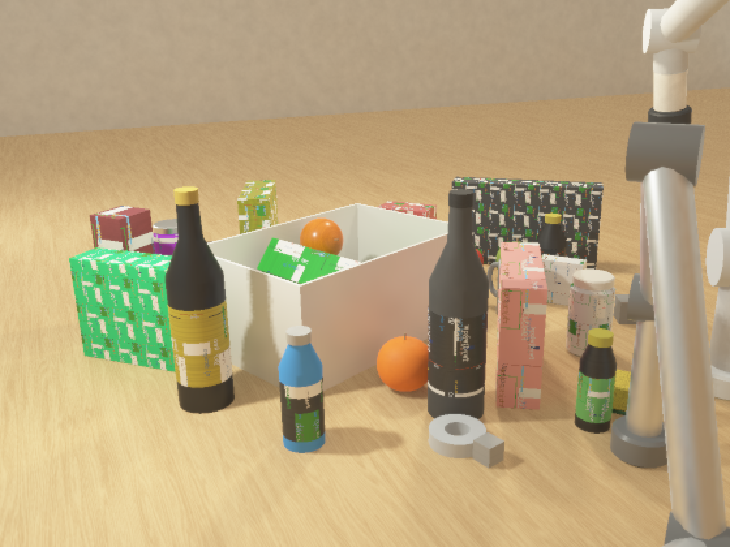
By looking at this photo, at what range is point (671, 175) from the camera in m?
0.61

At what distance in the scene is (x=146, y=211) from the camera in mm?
1206

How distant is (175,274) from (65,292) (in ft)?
2.04

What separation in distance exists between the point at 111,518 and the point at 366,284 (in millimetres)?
458

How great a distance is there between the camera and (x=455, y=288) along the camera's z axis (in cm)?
86.7

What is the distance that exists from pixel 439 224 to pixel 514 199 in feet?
1.00

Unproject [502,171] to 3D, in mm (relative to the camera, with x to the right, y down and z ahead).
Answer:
(485, -361, 2497)

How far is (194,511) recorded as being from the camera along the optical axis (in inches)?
30.46

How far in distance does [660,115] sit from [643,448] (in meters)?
0.77

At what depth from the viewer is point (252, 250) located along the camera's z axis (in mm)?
1198

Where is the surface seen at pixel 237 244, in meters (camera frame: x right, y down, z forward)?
(-0.209, -0.049, 1.173)

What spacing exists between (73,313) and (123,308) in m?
0.29

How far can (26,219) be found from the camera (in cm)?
197.3

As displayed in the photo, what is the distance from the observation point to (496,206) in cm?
148.9

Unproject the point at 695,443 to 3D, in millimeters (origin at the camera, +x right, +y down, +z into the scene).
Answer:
(273, 140, 586)

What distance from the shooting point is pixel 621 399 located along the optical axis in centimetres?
93.4

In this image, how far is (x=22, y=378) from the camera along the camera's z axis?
1.08 meters
